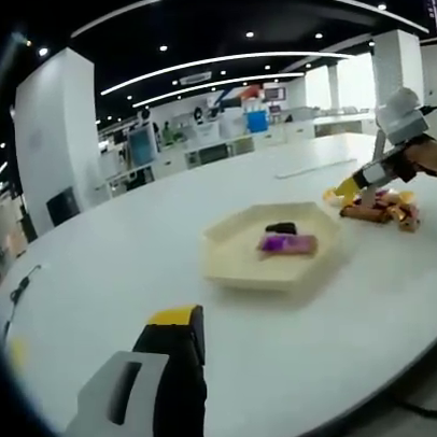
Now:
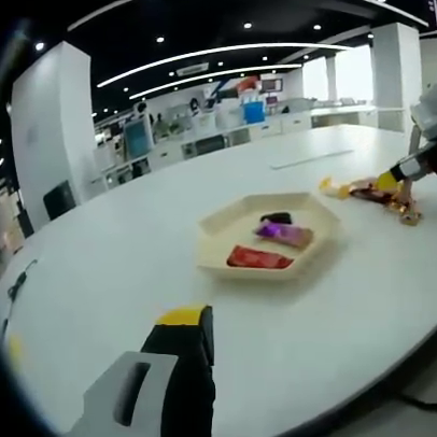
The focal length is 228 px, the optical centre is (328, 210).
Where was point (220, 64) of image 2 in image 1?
[223, 72]
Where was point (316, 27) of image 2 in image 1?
[318, 36]
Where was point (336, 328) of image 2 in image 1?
[341, 337]
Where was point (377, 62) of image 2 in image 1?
[379, 70]
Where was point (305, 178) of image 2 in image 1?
[309, 187]
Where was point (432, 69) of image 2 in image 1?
[433, 76]
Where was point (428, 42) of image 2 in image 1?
[429, 49]
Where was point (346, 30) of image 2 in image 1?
[347, 38]
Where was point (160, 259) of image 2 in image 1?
[166, 268]
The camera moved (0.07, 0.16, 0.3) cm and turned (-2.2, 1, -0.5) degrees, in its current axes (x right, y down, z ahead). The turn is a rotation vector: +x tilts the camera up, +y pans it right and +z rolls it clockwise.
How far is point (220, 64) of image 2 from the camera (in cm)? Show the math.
Match in image 1: (223, 72)
Lens distortion: too large to triangulate
Estimated depth ≈ 490.2 cm
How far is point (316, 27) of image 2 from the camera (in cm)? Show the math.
Match in image 1: (318, 36)
Lens distortion: too large to triangulate
Estimated depth ≈ 382.8 cm
